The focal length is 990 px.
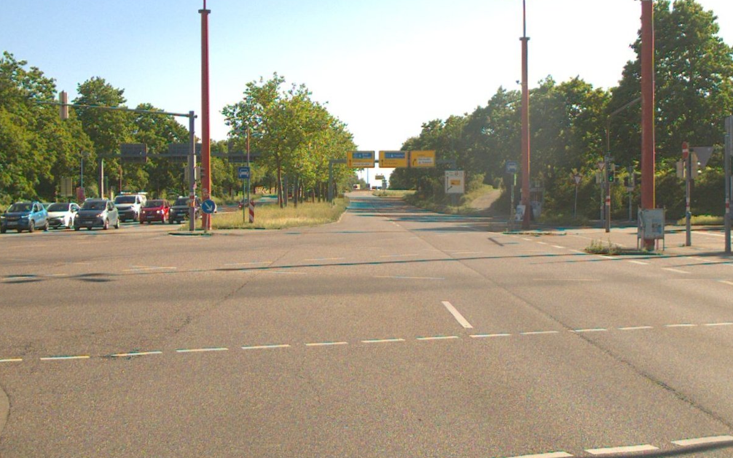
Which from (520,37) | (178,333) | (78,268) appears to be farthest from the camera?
(520,37)

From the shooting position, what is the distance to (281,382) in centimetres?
876

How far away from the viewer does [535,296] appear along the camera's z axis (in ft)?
53.4

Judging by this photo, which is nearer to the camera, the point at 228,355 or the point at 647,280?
the point at 228,355

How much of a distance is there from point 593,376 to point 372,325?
3927 mm

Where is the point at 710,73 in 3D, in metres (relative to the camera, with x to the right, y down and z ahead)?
(22.01, -9.50, 63.43)

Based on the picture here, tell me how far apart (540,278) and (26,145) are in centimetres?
6378

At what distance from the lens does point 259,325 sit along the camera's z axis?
12450mm

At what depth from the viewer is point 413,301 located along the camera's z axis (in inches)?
607

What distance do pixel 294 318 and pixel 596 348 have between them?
415 cm

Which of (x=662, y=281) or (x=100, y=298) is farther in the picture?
(x=662, y=281)

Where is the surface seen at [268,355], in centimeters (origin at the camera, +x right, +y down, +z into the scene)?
(-100, 123, 1023)

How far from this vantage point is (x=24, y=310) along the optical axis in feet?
45.5

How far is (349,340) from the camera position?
11.2 meters

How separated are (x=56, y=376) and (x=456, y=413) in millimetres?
3702

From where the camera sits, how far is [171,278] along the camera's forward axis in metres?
19.3

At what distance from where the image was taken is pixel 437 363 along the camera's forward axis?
31.9 feet

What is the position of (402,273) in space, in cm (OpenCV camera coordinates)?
(76, 88, 2076)

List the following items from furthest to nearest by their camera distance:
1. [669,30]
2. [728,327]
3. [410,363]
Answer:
[669,30]
[728,327]
[410,363]

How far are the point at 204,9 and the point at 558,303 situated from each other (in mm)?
35778

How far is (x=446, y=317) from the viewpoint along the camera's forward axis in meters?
13.3

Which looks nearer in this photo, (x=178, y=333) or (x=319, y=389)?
(x=319, y=389)

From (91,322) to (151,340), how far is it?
187 cm
